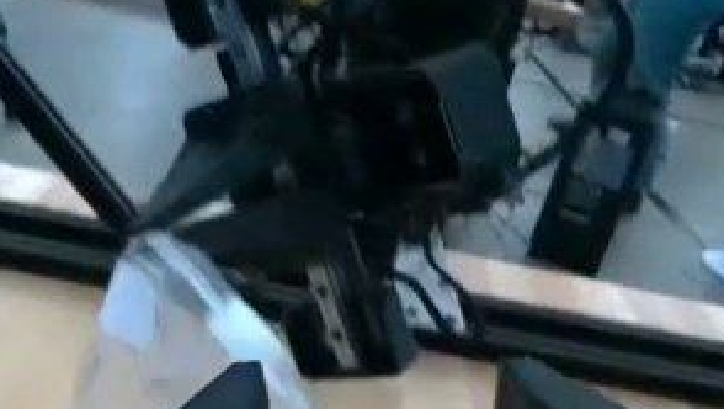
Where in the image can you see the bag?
[198,331]

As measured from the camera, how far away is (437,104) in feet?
0.934

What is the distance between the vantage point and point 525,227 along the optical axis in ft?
9.676

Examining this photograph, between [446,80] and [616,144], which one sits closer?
[446,80]

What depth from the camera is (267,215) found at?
29.2 centimetres

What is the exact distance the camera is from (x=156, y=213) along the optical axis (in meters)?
0.262

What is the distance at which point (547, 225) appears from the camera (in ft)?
8.719

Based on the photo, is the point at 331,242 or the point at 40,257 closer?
the point at 331,242

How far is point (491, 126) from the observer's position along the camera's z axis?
0.294 metres

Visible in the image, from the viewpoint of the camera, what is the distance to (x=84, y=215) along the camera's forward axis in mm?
632

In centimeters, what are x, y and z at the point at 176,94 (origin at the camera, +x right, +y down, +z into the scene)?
(-77.7, -45.2, 331.9)

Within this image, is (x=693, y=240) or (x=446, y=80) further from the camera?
(x=693, y=240)

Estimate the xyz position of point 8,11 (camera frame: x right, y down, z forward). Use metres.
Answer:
(-1.758, -0.960, 3.924)

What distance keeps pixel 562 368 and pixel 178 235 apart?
40.5 cm

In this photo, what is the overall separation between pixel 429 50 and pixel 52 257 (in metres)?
0.353

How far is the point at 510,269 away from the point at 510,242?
2.084 metres

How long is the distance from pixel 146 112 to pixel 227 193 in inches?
114.98

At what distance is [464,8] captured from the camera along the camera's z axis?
342 millimetres
